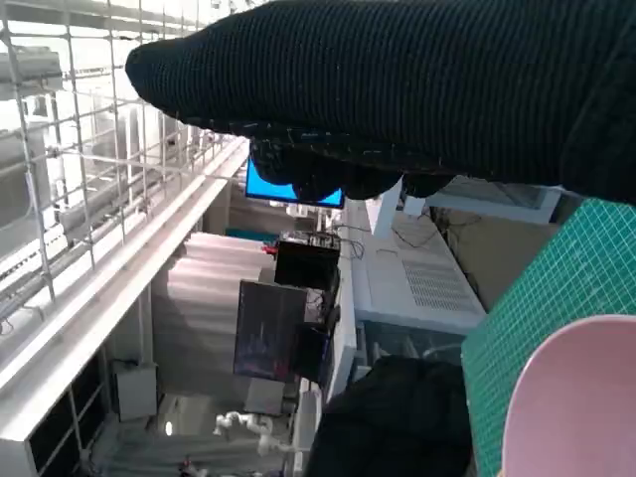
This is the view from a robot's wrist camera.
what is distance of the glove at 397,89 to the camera approximately 0.064 m
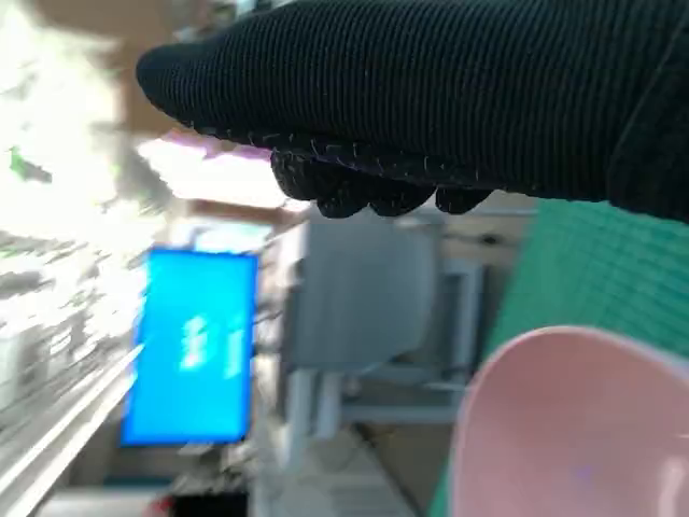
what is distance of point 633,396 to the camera approximately 0.188 m
